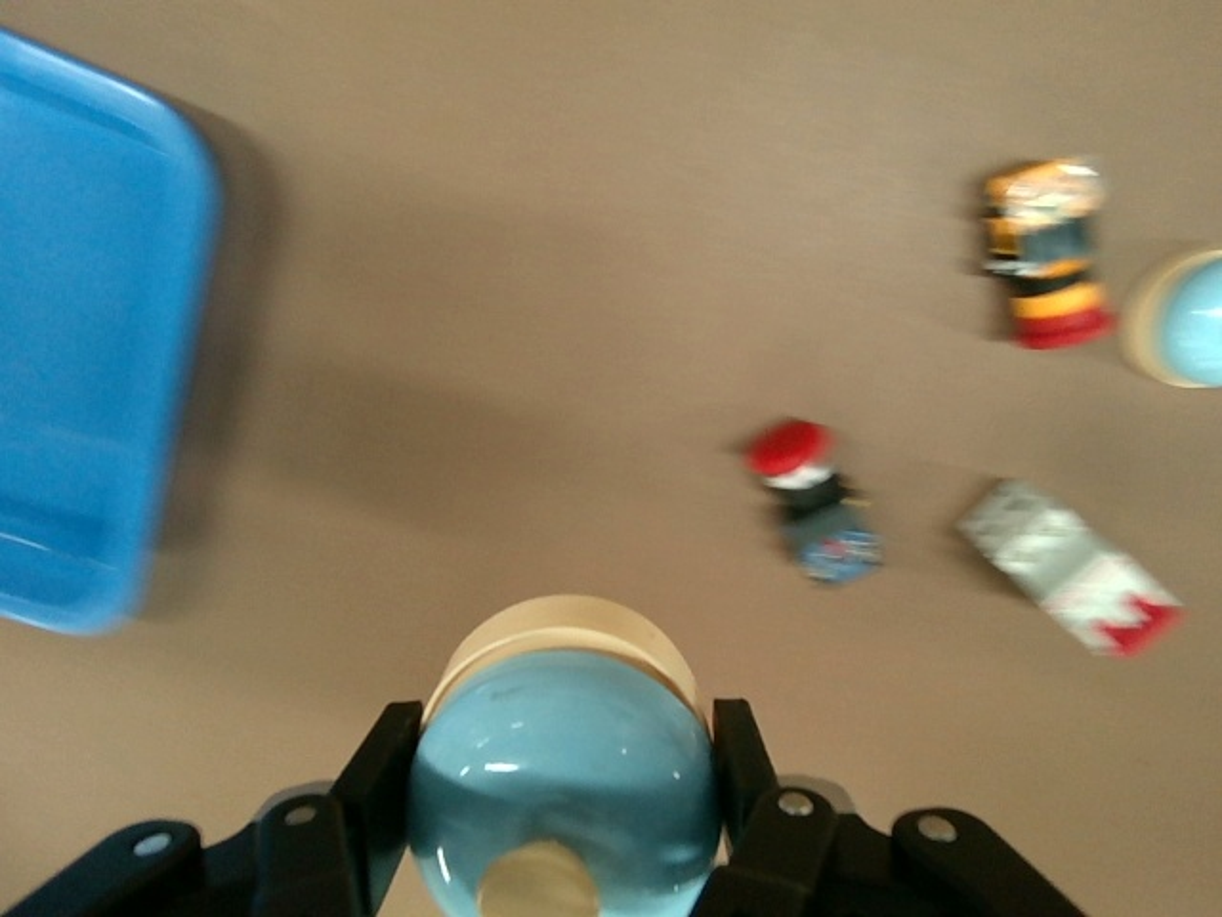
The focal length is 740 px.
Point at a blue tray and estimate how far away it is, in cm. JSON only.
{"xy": [107, 180], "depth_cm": 32.2}
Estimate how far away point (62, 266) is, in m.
0.336
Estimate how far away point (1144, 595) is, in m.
0.319
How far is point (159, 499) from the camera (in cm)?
37.9
